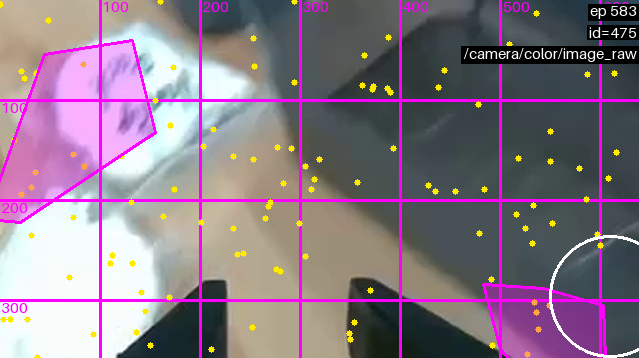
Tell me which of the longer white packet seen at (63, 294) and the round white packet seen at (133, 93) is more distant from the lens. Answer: The round white packet
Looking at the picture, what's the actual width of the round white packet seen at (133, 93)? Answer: 7.4 cm
